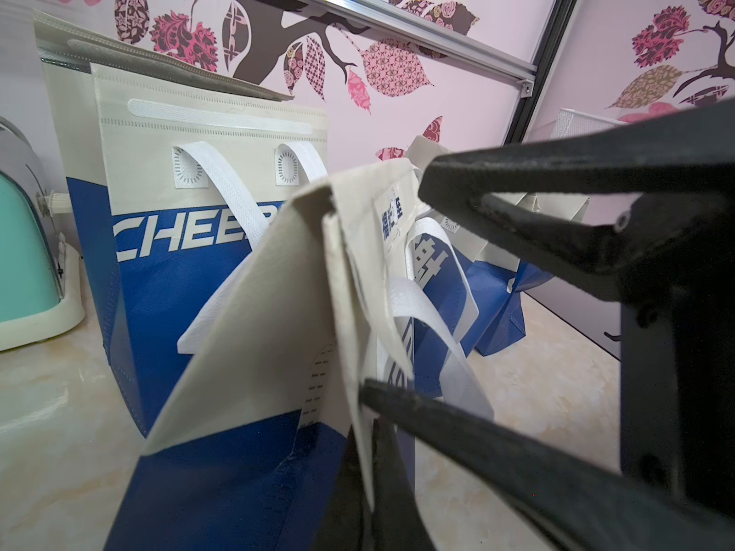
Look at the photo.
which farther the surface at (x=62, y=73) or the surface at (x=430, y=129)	the surface at (x=430, y=129)
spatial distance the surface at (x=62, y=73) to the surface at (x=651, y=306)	35.0cm
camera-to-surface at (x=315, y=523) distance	16.6cm
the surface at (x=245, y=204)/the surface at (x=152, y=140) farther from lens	the surface at (x=245, y=204)
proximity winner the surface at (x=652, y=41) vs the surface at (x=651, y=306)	the surface at (x=651, y=306)
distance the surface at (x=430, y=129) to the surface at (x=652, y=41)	41.5cm
